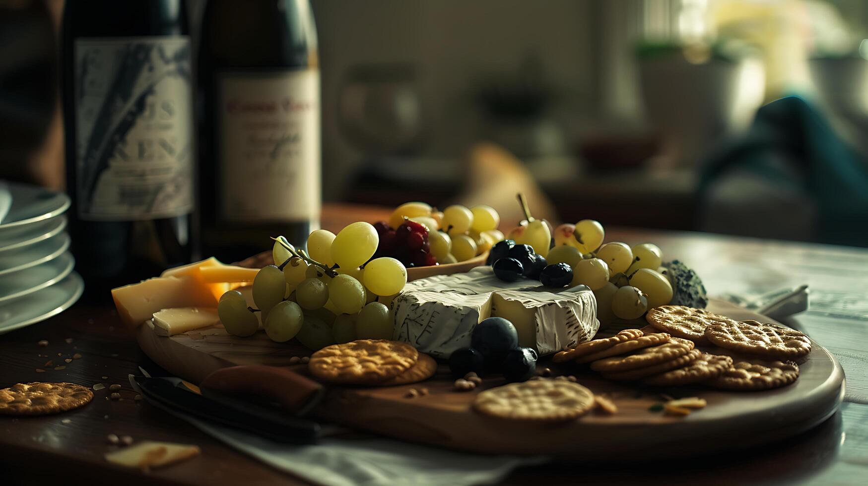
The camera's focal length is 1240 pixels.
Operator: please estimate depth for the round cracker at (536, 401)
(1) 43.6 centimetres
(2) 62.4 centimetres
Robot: (2) 62.4 centimetres
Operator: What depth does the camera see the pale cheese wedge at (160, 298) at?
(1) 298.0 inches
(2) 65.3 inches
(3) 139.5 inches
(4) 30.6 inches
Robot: (4) 30.6 inches
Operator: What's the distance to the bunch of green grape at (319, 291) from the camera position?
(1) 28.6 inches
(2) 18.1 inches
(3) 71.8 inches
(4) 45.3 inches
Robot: (1) 28.6 inches
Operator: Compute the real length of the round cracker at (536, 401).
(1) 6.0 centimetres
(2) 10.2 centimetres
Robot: (1) 6.0 centimetres
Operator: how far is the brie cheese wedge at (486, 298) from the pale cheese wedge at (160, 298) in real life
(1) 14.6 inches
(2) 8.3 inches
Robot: (2) 8.3 inches
